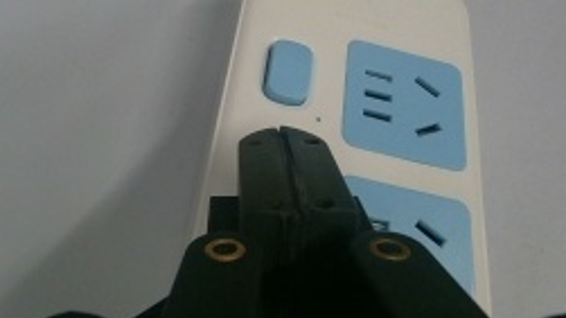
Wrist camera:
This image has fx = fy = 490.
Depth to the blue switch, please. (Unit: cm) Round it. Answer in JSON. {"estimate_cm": 13}
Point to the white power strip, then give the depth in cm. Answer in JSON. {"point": [364, 14], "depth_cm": 14}
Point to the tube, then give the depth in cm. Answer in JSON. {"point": null, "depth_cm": null}
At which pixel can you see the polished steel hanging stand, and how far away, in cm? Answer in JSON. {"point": null, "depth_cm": null}
